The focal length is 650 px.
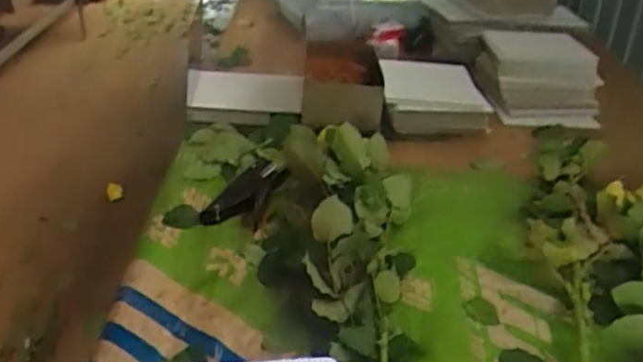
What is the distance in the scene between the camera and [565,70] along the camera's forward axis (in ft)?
3.86

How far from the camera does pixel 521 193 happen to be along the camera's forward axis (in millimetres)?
936

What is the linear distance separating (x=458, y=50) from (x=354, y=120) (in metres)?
0.48

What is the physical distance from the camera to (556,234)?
29.01 inches

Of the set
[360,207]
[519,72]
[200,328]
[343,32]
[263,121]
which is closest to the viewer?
[200,328]

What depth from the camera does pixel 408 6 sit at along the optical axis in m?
1.46

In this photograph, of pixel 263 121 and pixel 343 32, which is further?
pixel 343 32

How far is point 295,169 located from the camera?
871 millimetres

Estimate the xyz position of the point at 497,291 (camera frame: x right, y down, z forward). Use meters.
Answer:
(0.198, 0.125, 0.729)

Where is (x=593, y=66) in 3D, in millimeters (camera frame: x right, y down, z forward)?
(494, -208, 1177)

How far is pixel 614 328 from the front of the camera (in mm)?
645

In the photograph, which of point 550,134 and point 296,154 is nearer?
point 296,154

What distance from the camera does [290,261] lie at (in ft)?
2.32

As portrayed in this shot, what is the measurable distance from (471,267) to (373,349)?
208 millimetres

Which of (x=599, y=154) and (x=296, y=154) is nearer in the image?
(x=296, y=154)

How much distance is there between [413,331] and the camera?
654mm

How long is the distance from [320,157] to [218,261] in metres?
0.19

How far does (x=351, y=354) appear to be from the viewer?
60.0cm

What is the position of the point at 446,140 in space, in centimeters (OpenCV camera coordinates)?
(20.4, -6.7, 106.2)

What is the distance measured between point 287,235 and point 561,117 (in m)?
0.66

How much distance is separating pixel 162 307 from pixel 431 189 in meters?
0.42

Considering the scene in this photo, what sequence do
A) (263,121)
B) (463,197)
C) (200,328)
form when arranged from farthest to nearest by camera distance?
(263,121) > (463,197) > (200,328)

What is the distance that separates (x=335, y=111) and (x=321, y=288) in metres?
0.41
